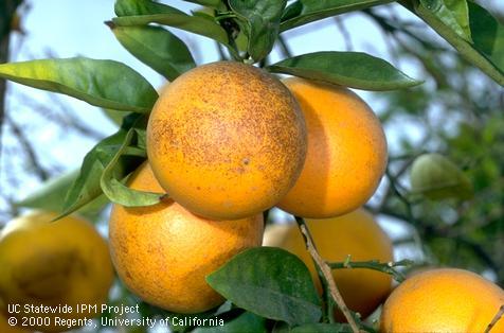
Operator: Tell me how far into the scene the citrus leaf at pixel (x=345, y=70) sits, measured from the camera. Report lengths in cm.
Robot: 66.9
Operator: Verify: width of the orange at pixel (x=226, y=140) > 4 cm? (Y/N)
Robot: Y
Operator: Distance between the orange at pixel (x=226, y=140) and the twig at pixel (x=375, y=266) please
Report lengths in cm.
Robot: 13.0
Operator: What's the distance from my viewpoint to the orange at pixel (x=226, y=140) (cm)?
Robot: 60.1
